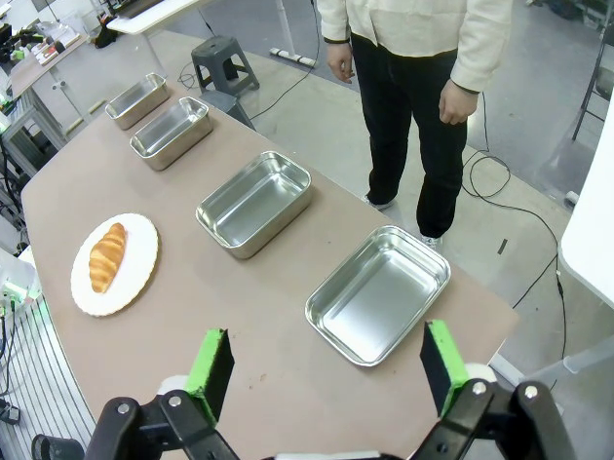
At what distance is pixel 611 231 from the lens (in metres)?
0.464

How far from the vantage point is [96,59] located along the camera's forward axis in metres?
3.508

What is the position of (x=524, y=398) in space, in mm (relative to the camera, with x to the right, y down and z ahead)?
(62, 47, 78)

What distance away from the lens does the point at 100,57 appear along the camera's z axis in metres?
3.523

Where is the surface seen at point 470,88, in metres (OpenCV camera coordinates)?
(0.366, -0.321, 0.691)

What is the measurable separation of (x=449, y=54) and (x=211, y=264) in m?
0.705

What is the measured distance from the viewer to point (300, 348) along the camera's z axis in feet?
1.562

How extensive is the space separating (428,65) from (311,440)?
811mm

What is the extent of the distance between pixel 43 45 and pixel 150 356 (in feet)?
7.317

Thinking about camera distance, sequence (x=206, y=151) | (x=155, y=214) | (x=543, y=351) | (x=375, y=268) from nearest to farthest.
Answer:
(x=375, y=268) < (x=155, y=214) < (x=206, y=151) < (x=543, y=351)

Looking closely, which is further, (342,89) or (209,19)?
(209,19)

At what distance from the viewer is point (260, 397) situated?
0.446 metres

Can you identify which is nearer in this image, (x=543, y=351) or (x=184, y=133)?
(x=184, y=133)

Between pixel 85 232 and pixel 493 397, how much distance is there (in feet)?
2.694

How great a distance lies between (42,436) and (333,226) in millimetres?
741

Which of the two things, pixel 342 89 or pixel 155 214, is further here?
pixel 342 89

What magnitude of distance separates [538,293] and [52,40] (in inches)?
115.17

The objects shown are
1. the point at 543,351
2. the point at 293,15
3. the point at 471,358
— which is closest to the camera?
the point at 471,358

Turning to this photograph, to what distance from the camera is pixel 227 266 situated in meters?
0.572

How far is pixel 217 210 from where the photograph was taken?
609 millimetres

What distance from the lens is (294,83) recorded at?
7.734 feet

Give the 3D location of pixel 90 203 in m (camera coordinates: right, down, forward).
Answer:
(-0.523, -0.067, 0.737)

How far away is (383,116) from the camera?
3.630ft
